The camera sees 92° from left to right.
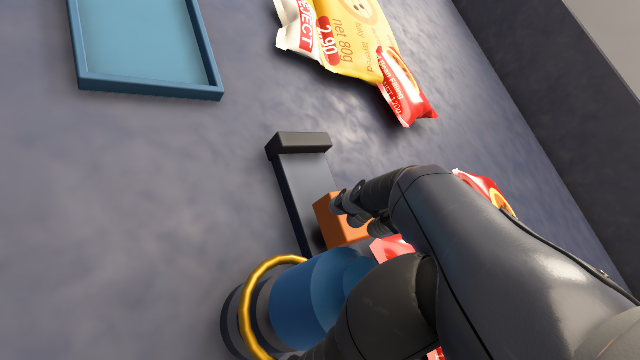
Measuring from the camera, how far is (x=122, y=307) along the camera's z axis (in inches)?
8.93

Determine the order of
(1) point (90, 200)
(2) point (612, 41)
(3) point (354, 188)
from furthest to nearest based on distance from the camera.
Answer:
(2) point (612, 41), (1) point (90, 200), (3) point (354, 188)

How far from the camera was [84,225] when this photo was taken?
235mm

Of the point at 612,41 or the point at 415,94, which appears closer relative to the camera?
the point at 415,94

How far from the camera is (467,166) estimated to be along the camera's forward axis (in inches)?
25.73

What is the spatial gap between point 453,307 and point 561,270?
0.082 ft

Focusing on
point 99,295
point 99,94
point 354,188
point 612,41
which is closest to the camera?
point 354,188

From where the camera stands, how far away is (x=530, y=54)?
3.407ft

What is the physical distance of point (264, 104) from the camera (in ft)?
1.306

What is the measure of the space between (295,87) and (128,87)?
0.217 meters

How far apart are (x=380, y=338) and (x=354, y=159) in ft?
1.202

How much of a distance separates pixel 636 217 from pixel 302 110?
3.409 feet

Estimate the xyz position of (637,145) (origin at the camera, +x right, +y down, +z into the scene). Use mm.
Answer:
(882, -96, 866)

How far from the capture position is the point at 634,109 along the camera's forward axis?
2.837ft

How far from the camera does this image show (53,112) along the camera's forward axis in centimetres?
25.7

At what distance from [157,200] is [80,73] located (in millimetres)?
125

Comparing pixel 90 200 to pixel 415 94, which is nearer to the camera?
pixel 90 200

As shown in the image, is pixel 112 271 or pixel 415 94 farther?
pixel 415 94

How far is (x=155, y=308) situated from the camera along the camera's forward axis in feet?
0.780

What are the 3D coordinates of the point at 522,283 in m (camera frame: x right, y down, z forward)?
(0.045, 0.023, 0.069)

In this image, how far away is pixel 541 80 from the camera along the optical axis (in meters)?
1.021

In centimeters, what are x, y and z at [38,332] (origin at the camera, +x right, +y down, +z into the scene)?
(-17.8, 9.7, 19.8)

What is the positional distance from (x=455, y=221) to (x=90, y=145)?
0.291 meters
